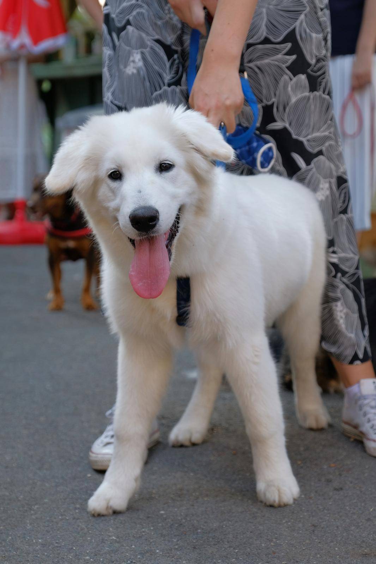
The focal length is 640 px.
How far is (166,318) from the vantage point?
213cm

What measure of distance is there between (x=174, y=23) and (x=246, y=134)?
0.51 metres

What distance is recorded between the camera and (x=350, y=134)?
4.41m

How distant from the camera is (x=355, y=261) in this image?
2.80 m

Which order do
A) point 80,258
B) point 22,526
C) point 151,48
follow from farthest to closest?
point 80,258 → point 151,48 → point 22,526

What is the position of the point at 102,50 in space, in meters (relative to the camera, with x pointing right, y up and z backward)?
(-0.35, 0.94, -2.61)

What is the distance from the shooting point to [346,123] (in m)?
4.38

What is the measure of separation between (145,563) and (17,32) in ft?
28.6

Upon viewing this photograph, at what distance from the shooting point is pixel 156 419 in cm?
291

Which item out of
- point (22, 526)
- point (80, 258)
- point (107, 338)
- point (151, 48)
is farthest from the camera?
point (80, 258)

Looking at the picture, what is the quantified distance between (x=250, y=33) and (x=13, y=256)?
20.9 ft

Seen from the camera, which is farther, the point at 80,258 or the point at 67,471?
the point at 80,258

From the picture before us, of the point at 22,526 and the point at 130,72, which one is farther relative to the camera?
the point at 130,72

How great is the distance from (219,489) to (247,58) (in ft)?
5.48

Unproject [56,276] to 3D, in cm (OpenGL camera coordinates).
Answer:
(-117, 5, -572)

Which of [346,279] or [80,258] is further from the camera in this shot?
[80,258]

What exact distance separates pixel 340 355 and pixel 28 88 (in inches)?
334

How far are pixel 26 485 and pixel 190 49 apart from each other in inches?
67.9

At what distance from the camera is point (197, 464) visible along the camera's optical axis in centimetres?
253

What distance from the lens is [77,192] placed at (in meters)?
2.07

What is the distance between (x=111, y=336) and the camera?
466 cm

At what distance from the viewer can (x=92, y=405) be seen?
126 inches

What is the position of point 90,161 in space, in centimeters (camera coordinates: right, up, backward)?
(-31, 38, -203)
